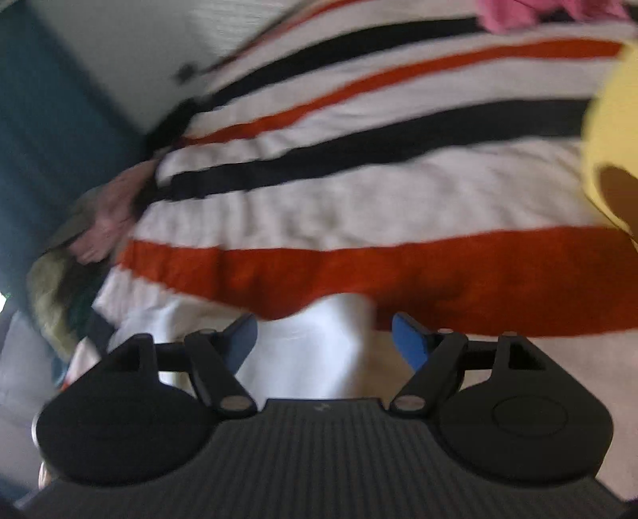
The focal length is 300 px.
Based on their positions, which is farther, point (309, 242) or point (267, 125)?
point (267, 125)

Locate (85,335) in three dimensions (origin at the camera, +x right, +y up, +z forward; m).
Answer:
(-0.554, -0.199, 0.497)

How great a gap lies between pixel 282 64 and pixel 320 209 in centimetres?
54.5

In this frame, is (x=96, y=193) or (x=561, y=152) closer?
(x=561, y=152)

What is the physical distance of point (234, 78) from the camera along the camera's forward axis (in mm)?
774

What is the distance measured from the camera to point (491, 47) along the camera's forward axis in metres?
0.34

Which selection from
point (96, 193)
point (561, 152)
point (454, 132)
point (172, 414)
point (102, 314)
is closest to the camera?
point (172, 414)

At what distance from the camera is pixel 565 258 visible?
6.33 inches

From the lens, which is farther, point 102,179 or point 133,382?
point 102,179

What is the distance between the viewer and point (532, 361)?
66 mm

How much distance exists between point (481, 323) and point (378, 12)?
26.69 inches

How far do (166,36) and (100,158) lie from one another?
2.816 ft

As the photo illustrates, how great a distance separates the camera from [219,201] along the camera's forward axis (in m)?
0.49

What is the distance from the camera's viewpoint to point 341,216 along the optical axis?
32.1cm

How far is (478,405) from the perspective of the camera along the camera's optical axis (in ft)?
0.17

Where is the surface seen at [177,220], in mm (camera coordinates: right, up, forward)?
(-300, 59, 547)

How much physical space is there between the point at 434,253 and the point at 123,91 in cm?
201.6

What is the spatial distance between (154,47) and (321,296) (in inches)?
62.21

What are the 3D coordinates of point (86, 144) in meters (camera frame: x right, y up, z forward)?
(-1.461, 0.639, 1.288)

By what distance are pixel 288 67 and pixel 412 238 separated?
2.045ft

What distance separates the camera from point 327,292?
0.27 metres

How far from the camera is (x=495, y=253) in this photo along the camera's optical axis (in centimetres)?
19.7

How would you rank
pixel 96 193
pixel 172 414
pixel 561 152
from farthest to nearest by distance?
pixel 96 193 > pixel 561 152 > pixel 172 414
